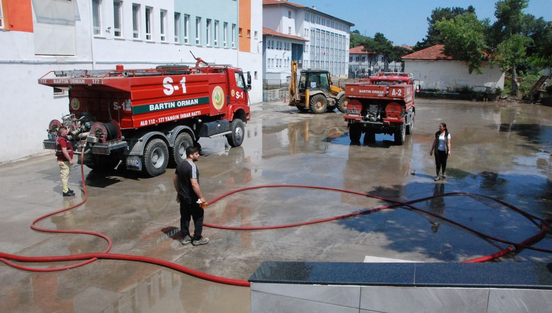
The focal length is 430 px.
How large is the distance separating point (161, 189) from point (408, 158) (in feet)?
26.4

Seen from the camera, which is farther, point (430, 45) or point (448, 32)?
point (430, 45)

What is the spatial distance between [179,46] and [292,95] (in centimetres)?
727

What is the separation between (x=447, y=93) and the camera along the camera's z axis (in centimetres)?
3941

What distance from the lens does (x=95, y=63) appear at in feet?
54.3

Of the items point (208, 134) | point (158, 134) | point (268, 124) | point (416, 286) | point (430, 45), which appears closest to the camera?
point (416, 286)

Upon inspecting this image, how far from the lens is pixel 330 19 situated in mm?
71312

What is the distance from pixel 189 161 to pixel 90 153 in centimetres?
572

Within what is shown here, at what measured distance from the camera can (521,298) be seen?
3.09m

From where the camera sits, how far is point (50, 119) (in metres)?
14.7

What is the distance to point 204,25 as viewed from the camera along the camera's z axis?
2509 cm

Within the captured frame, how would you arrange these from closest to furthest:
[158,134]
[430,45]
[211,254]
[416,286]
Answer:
[416,286], [211,254], [158,134], [430,45]

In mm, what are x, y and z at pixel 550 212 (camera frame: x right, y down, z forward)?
(5675, 1156, 8898)

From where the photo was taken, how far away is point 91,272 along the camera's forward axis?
20.2 ft

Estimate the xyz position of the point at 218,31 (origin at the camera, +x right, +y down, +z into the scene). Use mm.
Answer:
(-3585, -7756, 26719)

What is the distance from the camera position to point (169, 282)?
5.86 m

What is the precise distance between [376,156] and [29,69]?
459 inches

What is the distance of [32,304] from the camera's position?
536 cm

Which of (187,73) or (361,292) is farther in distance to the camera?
(187,73)

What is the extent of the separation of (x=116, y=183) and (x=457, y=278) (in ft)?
31.3

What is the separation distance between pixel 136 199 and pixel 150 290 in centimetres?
436

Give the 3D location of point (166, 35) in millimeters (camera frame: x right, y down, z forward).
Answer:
(-5519, -6146, 21734)

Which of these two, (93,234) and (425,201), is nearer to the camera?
(93,234)
